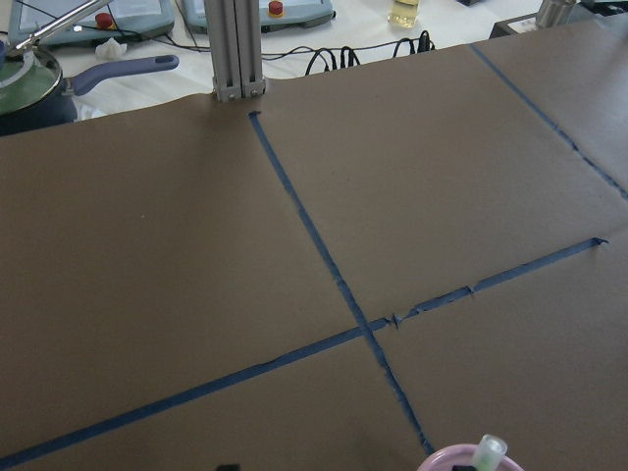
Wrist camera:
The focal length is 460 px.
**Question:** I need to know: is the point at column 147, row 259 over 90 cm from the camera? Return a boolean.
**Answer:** False

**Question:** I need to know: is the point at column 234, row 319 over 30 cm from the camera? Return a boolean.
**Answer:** True

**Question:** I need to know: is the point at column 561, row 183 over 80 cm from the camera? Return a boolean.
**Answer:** False

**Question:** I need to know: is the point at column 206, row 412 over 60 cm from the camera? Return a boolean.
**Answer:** False

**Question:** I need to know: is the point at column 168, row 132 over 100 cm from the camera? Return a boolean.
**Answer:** False

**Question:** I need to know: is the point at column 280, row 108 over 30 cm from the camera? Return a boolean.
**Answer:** True

